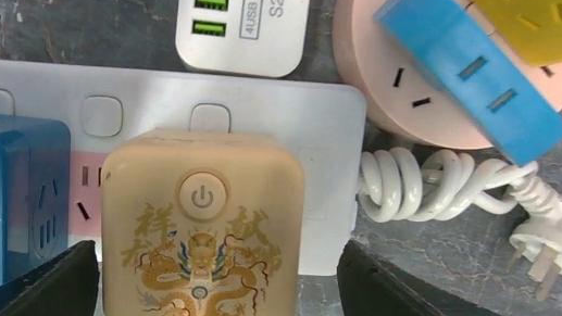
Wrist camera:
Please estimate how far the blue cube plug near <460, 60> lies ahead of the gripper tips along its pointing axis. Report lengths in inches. Approximately 1 inch
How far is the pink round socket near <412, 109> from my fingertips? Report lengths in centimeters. Approximately 10 centimeters
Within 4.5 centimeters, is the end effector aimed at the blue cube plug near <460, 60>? Nope
